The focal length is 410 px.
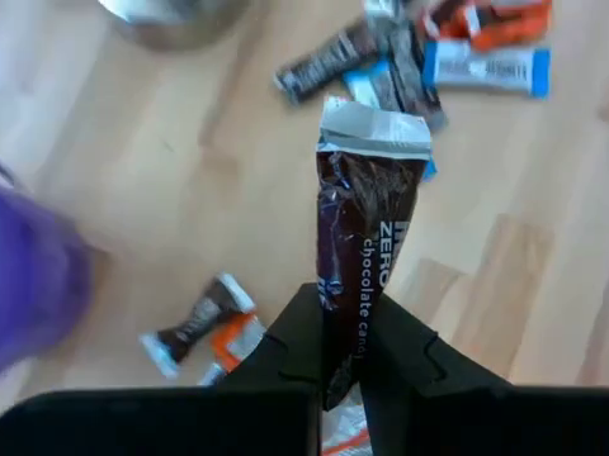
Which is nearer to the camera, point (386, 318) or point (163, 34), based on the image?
point (386, 318)

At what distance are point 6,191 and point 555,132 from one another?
350 mm

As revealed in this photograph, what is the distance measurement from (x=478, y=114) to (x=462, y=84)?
0.025 meters

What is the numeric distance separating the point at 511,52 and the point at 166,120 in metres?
0.254

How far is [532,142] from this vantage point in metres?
0.296

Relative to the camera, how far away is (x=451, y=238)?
11.38 inches

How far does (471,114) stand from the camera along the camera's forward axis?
11.78 inches

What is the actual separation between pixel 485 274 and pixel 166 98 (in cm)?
26.3

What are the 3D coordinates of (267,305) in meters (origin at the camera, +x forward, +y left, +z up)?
(0.285, 0.026, -0.054)

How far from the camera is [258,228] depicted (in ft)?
0.958

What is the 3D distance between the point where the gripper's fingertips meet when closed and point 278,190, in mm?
194

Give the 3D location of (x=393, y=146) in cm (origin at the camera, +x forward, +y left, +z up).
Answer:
(7.4, -1.6, 1.5)

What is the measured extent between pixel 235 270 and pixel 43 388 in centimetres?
15.6

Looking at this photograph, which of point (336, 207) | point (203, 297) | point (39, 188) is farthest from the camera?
point (39, 188)

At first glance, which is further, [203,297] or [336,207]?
[203,297]

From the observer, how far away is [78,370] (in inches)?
11.09

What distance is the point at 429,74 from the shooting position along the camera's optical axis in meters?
0.292

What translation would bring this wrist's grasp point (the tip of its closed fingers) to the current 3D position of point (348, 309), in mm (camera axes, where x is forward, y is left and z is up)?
(-27, 1, 4)

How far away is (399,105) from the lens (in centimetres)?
28.8

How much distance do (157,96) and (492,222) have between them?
0.260 metres

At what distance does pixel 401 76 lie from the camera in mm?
290

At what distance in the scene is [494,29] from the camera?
0.283 metres

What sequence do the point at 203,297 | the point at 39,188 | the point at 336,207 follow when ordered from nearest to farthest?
the point at 336,207, the point at 203,297, the point at 39,188

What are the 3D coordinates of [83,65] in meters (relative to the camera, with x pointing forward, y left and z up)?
(0.308, 0.168, 0.123)

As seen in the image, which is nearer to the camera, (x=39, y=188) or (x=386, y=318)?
(x=386, y=318)

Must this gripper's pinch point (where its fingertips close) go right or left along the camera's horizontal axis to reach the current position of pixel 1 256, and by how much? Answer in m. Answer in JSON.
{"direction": "left", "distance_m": 0.147}

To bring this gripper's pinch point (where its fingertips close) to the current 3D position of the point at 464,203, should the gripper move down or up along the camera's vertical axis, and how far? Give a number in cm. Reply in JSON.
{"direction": "up", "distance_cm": 3.8}
